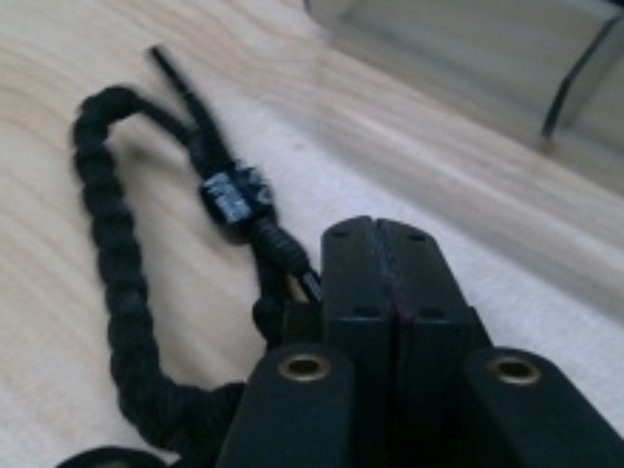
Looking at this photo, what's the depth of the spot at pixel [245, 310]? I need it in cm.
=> Approx. 11.9 centimeters
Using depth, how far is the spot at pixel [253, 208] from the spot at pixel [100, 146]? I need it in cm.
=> Approx. 4.0 centimeters
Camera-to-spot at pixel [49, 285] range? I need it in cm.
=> Approx. 12.7 centimeters
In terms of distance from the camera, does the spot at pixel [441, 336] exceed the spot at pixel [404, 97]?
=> Nope
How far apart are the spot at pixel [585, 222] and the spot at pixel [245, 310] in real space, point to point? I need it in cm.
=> Approx. 7.1 centimeters
